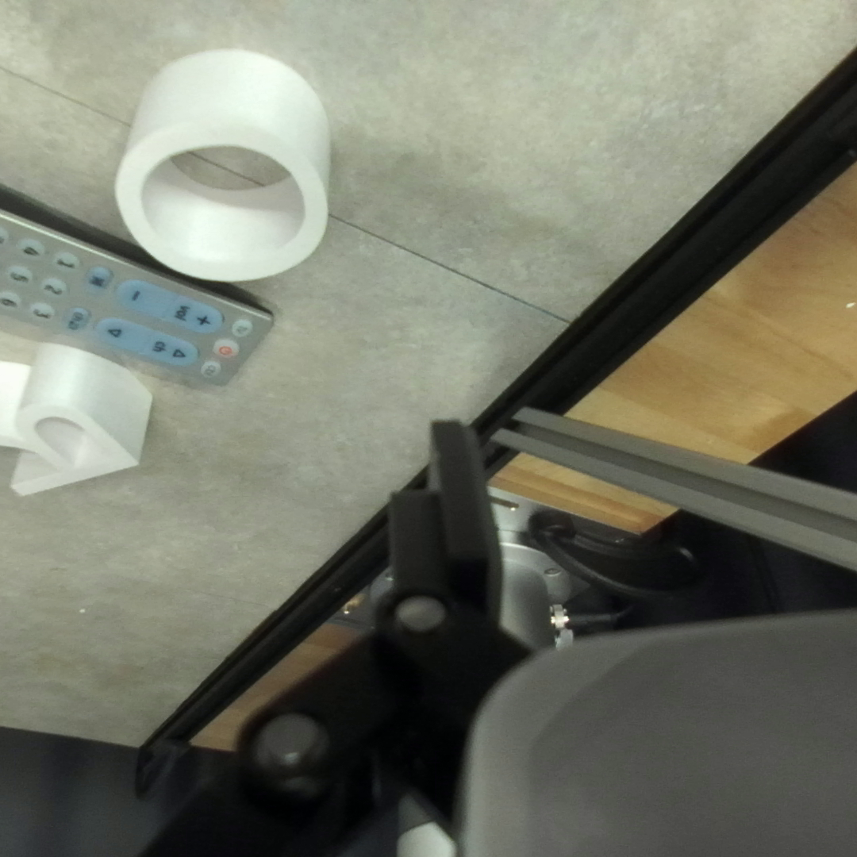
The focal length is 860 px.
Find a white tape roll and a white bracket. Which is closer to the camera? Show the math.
White tape roll: pixel (224, 99), depth ≈ 25.3 cm
White bracket: pixel (65, 405), depth ≈ 34.5 cm
Compare the depths: 25.3 < 34.5
Answer: white tape roll
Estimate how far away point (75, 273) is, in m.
0.31
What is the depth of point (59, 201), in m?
0.32
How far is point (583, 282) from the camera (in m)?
0.35
